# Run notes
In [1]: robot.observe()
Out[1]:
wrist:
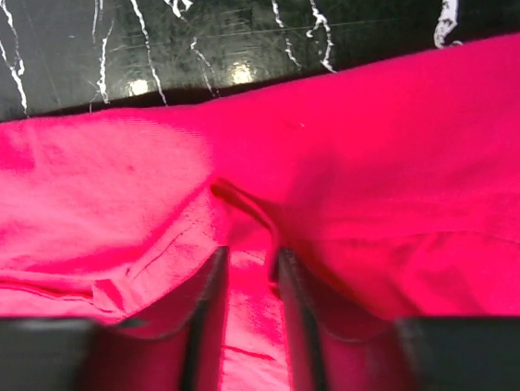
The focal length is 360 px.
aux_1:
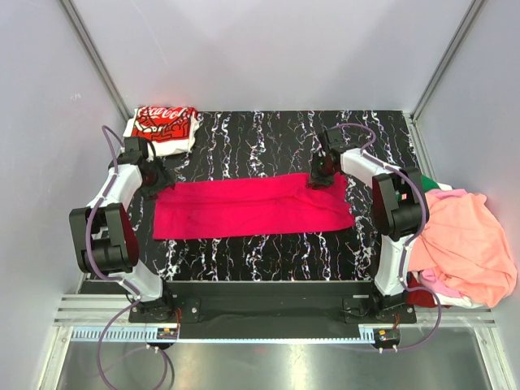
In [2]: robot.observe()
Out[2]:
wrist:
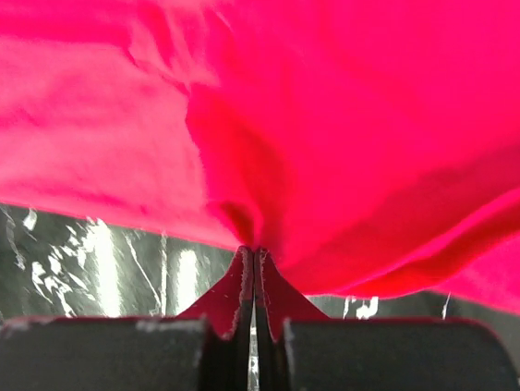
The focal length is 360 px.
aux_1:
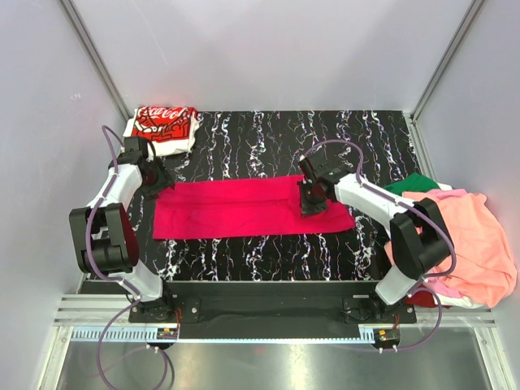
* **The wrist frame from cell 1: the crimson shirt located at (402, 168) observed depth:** 12.3 cm.
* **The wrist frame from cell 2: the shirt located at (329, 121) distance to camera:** 17.2 cm.
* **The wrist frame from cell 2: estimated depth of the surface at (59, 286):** 27.5 cm.
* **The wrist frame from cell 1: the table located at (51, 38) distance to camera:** 15.4 cm.
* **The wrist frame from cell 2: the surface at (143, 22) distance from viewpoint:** 16.8 cm.
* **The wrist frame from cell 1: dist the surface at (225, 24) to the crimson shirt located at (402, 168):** 7.9 cm.
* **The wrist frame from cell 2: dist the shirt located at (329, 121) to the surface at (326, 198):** 3.9 cm.
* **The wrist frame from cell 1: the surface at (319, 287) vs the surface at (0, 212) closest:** The surface at (319, 287).
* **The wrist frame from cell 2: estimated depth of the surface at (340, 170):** 18.1 cm.
